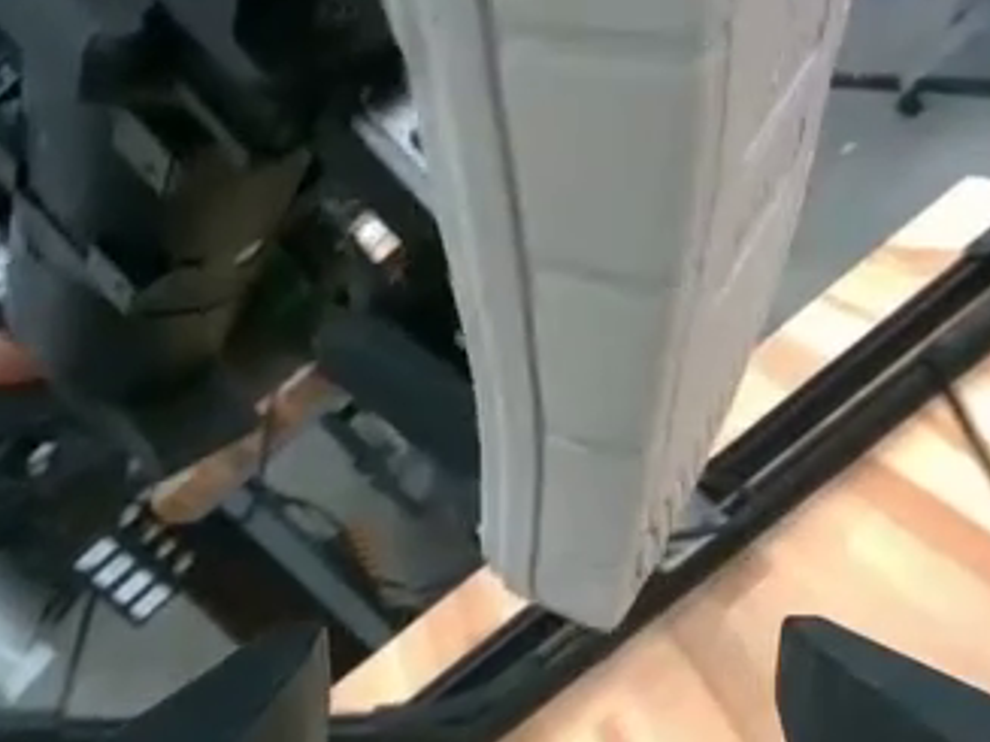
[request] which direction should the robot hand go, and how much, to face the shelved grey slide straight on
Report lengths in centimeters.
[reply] right: 0.2 cm, up: 6.0 cm
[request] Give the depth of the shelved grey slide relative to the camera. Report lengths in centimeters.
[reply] 8.8 cm
